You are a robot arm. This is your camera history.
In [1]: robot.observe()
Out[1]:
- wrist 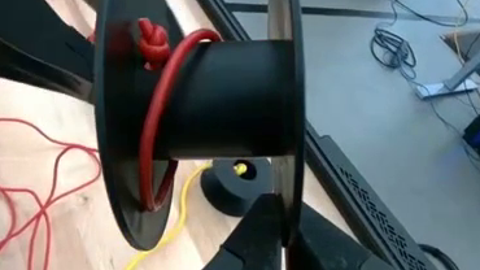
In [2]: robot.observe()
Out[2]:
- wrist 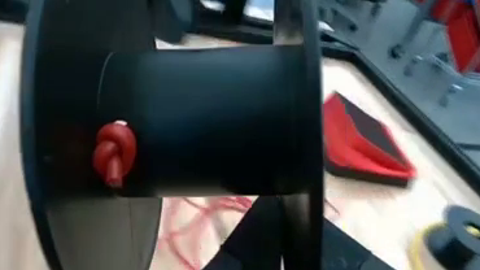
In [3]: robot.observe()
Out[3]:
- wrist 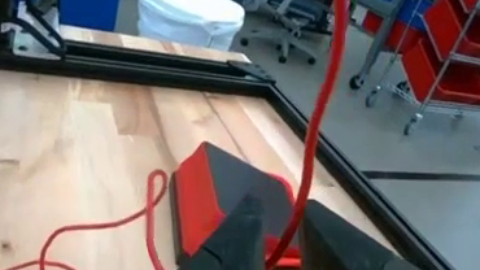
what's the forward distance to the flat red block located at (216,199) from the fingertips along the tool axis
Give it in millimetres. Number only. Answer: 166
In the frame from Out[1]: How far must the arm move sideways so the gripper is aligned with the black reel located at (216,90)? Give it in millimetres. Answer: left: 17
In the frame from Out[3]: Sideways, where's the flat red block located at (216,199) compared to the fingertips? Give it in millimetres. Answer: left: 29
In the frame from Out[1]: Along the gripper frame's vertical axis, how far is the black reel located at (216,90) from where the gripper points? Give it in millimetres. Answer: up: 32
